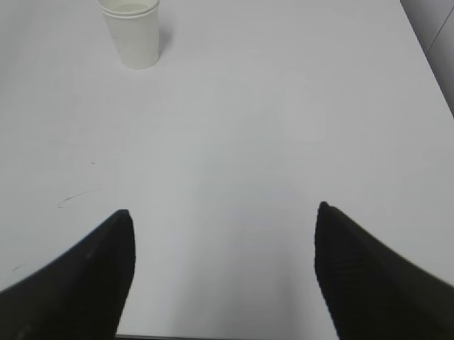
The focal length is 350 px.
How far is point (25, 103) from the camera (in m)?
0.423
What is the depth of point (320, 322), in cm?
30.0
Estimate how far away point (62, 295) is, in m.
0.071
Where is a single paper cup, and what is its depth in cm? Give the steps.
Location: (133, 32)
Endpoints: (111, 34), (159, 34)
Size in the image = 159 - 111 = 48 px
Real size ≈ 6.2 cm
Distance = focal length · real size / size in the image = 350 · 6.2 / 48 = 45.2 cm
